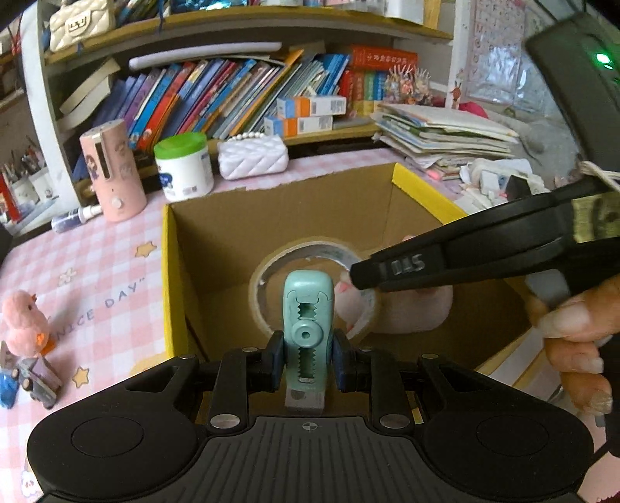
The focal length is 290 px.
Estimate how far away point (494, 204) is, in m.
0.460
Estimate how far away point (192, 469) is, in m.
0.042
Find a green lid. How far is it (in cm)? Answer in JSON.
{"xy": [186, 144], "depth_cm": 40.6}
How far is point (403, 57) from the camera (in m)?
0.615
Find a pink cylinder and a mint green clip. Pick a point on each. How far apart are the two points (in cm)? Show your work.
Pink cylinder: at (117, 185), depth ≈ 38.1 cm
Mint green clip: at (309, 290), depth ≈ 12.1 cm
Gap across the image ≈ 34.5 cm
Depth gap = 38.1 - 12.1 = 26.0 cm
Total distance = √(gap across the image² + depth gap²) = √(34.5² + 26.0²) = 43.2 cm
